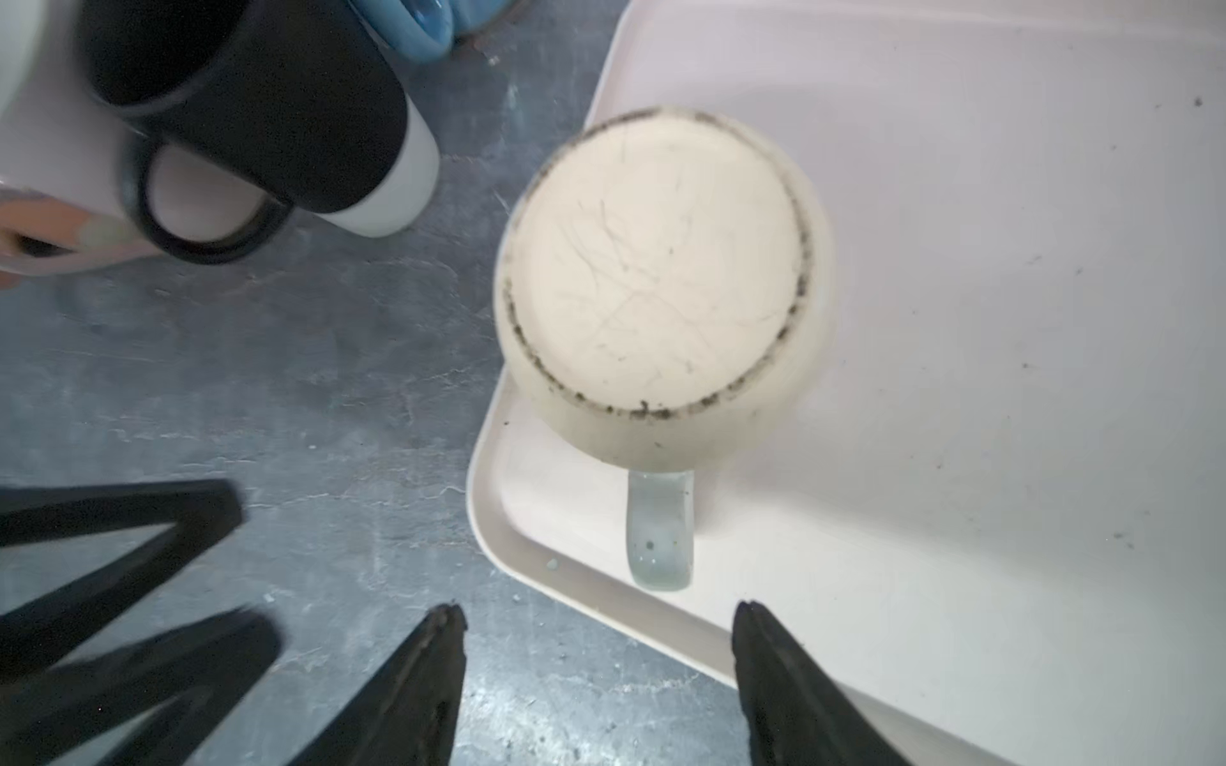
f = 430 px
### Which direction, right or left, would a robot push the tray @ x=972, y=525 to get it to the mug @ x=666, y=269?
left

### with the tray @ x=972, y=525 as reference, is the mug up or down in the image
up

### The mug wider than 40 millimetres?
yes

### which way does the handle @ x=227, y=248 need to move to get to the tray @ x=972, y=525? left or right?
right

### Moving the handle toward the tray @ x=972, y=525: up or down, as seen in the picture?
down

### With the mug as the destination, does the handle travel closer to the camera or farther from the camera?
closer

